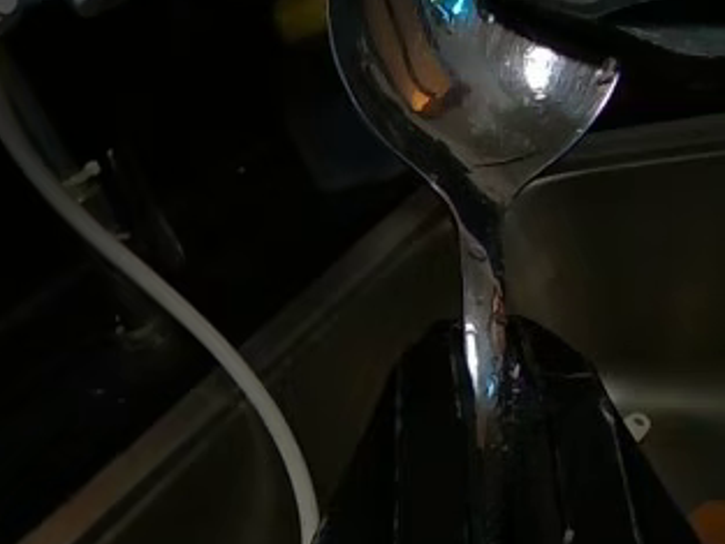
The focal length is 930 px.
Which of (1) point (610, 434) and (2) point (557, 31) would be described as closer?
(1) point (610, 434)

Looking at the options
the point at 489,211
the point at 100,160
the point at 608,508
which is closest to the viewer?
the point at 608,508

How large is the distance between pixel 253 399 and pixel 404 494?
1.497 feet

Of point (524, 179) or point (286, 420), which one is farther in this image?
point (286, 420)

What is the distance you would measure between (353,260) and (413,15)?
482mm

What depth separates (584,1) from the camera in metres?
0.113

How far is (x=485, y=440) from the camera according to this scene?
0.290ft

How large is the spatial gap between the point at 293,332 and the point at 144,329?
8.8 cm

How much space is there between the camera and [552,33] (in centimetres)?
11.2

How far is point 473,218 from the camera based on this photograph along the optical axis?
0.112 m

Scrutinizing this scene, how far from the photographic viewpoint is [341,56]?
0.403 ft

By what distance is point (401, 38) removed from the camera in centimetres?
12.2

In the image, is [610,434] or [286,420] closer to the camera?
[610,434]

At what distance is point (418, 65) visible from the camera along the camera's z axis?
12.1 centimetres

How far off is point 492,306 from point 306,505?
45.1 cm

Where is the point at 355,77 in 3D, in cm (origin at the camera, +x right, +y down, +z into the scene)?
(-0.1, -2.6, 12.2)

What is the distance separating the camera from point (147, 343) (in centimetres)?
55.9

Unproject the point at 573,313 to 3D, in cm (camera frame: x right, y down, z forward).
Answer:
(15.6, 3.1, 67.6)

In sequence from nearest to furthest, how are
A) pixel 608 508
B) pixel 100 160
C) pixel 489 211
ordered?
pixel 608 508, pixel 489 211, pixel 100 160

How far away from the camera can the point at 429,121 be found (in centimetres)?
11.8

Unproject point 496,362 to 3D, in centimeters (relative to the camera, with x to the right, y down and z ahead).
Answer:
(1.4, 0.9, 9.5)

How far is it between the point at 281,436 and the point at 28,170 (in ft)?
0.657

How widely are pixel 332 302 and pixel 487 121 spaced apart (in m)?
0.464
